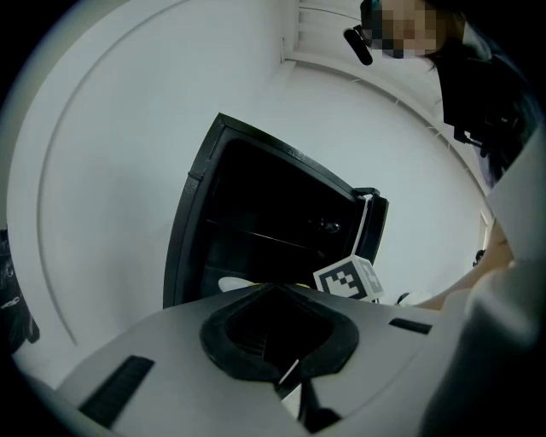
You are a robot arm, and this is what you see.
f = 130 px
I'm checking: point column 322, row 300 further than 60 millimeters from the camera?
A. Yes
B. No
-> A. Yes
Is point column 164, row 285 more in the foreground than point column 357, row 125?
A. No
B. Yes
-> B. Yes
How do point column 270, row 104 and point column 196, row 187 compare, which is closer to the camera?
A. point column 196, row 187
B. point column 270, row 104
-> A. point column 196, row 187
Guess how far point column 239, row 111 is from the lens.
A. 517 millimeters
B. 764 millimeters
-> A. 517 millimeters
Depth estimate for point column 214, row 251, please.
A. 272 millimeters
B. 446 millimeters
-> B. 446 millimeters
Find the distance between point column 214, row 251 and point column 164, row 285.
A. 626 millimeters
B. 142 millimeters
C. 298 millimeters
-> C. 298 millimeters
Taking depth into account, what's the distance between point column 270, row 104 and point column 239, row 111?
A. 114 millimeters
B. 184 millimeters
C. 297 millimeters
-> B. 184 millimeters
